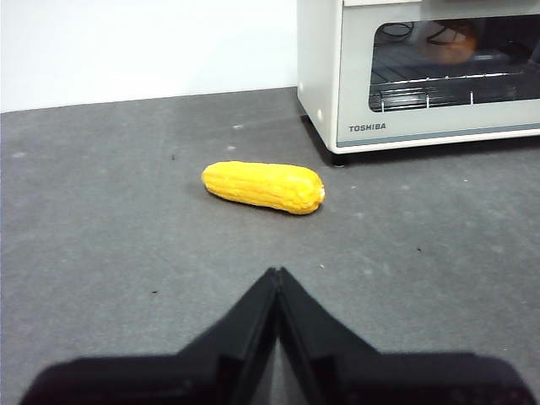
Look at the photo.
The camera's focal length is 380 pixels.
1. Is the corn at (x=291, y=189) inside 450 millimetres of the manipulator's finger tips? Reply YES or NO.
YES
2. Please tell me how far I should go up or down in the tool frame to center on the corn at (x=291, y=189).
down by 41 millimetres
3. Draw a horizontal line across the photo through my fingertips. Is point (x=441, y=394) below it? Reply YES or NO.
YES
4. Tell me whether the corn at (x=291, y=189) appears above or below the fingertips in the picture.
above
